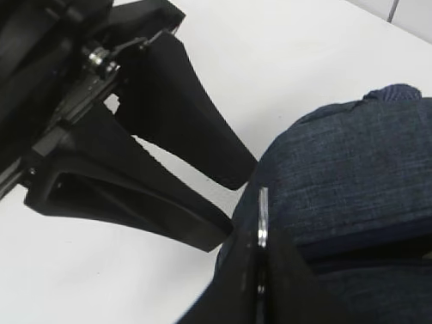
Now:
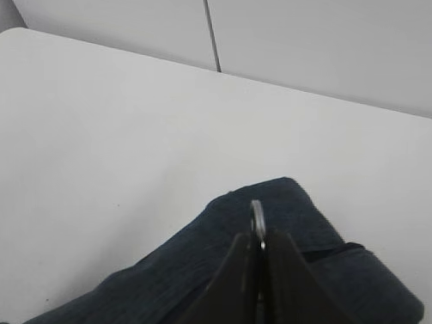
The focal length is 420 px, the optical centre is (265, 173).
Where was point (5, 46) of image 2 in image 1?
out of view
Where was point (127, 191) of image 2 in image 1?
[294, 103]
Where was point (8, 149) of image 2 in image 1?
[180, 30]
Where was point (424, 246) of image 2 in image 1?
out of view
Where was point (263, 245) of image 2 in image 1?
on the gripper
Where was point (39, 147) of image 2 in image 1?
[210, 37]
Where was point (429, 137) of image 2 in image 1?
out of view
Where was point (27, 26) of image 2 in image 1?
out of view
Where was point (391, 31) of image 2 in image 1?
out of view
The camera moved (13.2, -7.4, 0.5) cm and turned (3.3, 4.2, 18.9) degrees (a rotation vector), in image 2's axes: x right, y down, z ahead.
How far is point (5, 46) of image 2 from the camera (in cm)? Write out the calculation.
Match in image 1: out of view, so can't triangulate
Depth ≈ 72.9 cm
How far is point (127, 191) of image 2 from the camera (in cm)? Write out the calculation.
Match in image 1: (294, 103)
Lens distortion: small
Corrected for the turn = (294, 103) rotated by (-3.3, -4.2, -18.9) degrees = (244, 127)
Shift in x = 244 - 127 = 117 px
Pixels from centre = 244 - 265 = -21 px
Depth = (focal length · move right - pixels from centre · move ahead) / shift = (420 · 13.2 - (-21) · 0.5) / 117 = (5544 - (-10.5)) / 117 = 5554.5 / 117 = 47.5 cm
